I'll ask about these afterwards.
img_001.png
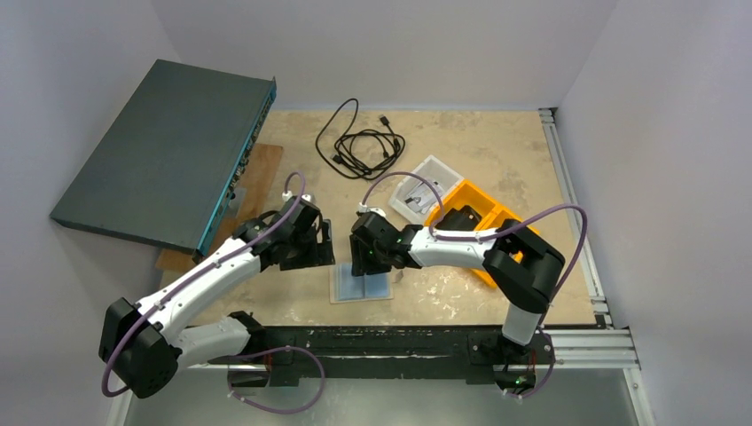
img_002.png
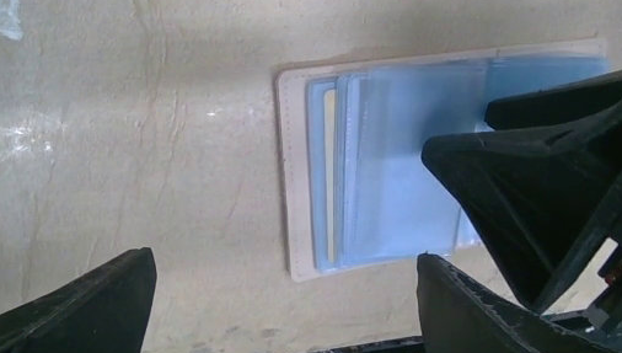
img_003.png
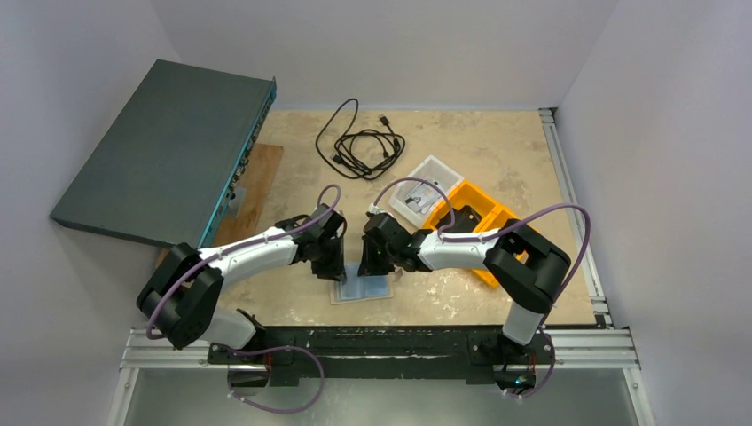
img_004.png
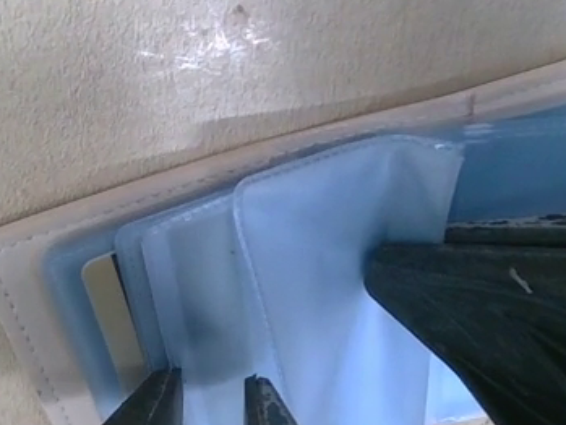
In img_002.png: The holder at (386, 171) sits 246 millimetres from the camera.
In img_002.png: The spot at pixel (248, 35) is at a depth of 209 millimetres.
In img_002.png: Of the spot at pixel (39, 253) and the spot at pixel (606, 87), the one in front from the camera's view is the spot at pixel (606, 87).
